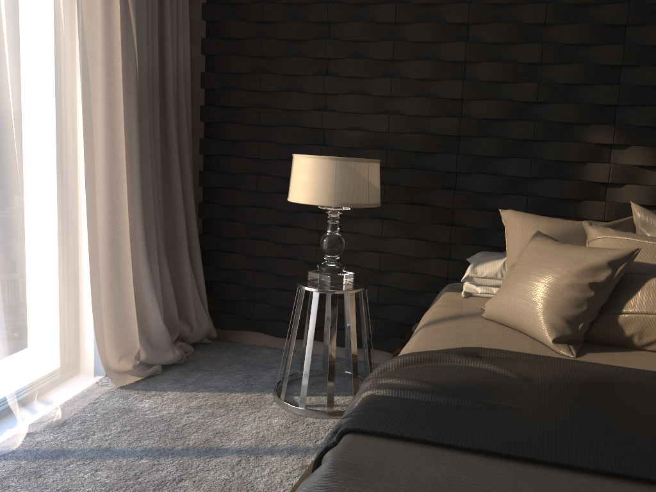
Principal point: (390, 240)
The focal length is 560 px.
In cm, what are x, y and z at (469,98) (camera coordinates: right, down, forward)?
(43, -77, 306)

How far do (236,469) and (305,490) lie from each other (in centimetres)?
110

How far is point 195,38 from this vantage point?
11.5 ft

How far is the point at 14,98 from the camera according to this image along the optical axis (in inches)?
85.7

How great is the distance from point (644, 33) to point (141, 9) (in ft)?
8.37

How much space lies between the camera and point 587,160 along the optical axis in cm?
296

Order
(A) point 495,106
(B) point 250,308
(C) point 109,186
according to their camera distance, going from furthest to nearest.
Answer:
(B) point 250,308 → (A) point 495,106 → (C) point 109,186

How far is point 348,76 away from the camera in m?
3.22

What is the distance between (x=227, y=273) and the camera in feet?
11.8

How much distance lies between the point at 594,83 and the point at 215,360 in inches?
103

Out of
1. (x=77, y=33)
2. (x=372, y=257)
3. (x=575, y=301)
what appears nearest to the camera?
(x=575, y=301)

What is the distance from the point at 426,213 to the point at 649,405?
1.85m

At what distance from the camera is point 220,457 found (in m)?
2.29

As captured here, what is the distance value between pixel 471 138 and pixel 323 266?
109 cm

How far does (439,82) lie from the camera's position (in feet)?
10.2

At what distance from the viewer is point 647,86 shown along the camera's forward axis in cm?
285

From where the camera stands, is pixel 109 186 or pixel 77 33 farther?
pixel 109 186

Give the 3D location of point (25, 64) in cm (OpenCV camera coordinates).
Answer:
(-141, -68, 219)

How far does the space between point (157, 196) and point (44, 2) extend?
1.09 metres

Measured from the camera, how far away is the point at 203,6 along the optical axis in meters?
3.36

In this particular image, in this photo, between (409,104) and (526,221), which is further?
(409,104)

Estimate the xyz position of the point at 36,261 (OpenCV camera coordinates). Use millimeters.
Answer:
(-1478, 89, 2359)

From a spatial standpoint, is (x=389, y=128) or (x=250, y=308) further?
(x=250, y=308)
